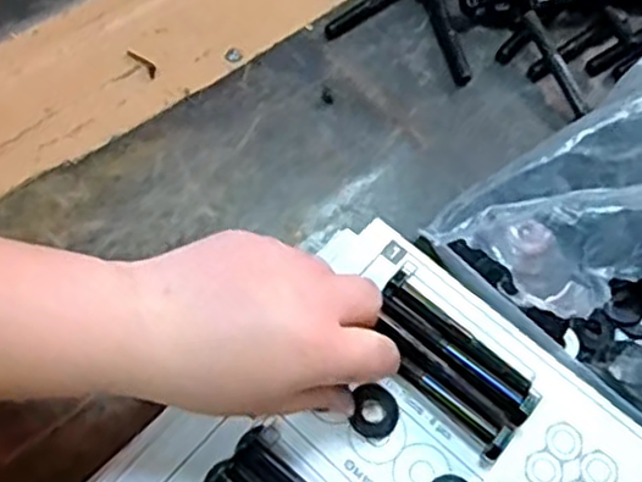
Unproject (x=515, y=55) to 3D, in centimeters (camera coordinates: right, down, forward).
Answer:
(12.7, -12.2, 52.1)

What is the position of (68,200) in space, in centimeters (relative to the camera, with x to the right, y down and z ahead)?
(-14.3, -2.3, 44.5)

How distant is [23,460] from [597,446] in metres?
0.268

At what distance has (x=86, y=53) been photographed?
49.1cm

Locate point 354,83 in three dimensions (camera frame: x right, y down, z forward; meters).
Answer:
(0.021, -0.100, 0.499)

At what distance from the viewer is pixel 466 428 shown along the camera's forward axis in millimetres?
378

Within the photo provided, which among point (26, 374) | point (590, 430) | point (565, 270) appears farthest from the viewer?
point (565, 270)

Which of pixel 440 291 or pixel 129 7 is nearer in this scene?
pixel 440 291

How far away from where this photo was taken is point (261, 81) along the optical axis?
0.493m

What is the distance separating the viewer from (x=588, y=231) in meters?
0.425

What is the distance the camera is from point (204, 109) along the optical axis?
48.1 centimetres

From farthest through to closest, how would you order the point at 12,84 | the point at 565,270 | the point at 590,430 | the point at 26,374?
the point at 12,84
the point at 565,270
the point at 590,430
the point at 26,374

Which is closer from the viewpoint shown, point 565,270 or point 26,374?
point 26,374

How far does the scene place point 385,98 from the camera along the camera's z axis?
49.6 centimetres

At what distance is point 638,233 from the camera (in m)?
0.426

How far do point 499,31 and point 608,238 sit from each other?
0.578 feet

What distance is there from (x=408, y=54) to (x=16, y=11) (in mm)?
260

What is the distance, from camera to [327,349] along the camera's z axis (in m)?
0.313

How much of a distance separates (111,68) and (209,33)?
6.7 cm

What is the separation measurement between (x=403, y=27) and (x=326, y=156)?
0.118m

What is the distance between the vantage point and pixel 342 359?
317 millimetres

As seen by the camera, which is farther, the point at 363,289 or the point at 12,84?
the point at 12,84

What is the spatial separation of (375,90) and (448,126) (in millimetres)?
51
